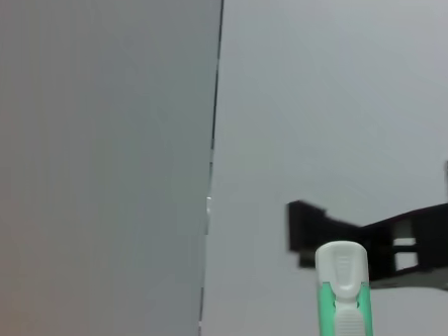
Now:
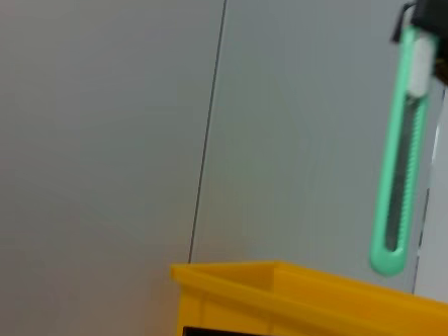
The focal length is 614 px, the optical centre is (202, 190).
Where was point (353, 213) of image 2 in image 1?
[130, 325]
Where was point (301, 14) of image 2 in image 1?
[61, 133]
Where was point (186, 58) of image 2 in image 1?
out of view
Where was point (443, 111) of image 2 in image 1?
[210, 214]
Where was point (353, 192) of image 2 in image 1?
[128, 304]
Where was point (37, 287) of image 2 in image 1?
out of view
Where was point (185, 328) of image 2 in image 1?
out of view
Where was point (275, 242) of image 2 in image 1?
out of view
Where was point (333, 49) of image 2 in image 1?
[97, 164]
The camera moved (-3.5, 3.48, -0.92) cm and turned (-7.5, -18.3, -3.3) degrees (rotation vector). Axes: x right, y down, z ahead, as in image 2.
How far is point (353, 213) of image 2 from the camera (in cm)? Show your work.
Same point in image 1: (130, 325)
Lens distortion: small
Without the rotation = (130, 325) rotated by (7.5, 18.3, 3.3) degrees = (322, 245)
Parallax in y = 245 − 213 = 32 px
Pixels from centre = 245 − 190 = 55 px
Depth = (focal length × move down − pixels from centre × move ahead) ÷ parallax = (614 × 3.48 − 55 × (-0.92)) ÷ 32 = (2136.72 − (-50.6)) ÷ 32 = 2187.32 ÷ 32 = 68.4 cm
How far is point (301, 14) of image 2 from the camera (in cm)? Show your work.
Same point in image 1: (61, 133)
Lens distortion: small
Without the rotation = (61, 133) rotated by (7.5, 18.3, 3.3) degrees = (265, 49)
Parallax in x = 265 − 301 = -36 px
Pixels from centre = 265 − 202 = 63 px
Depth = (focal length × move right − pixels from centre × move ahead) ÷ parallax = (614 × (-3.5) − 63 × (-0.92)) ÷ (-36) = (-2149 − (-57.96)) ÷ (-36) = -2091.04 ÷ (-36) = 58.1 cm
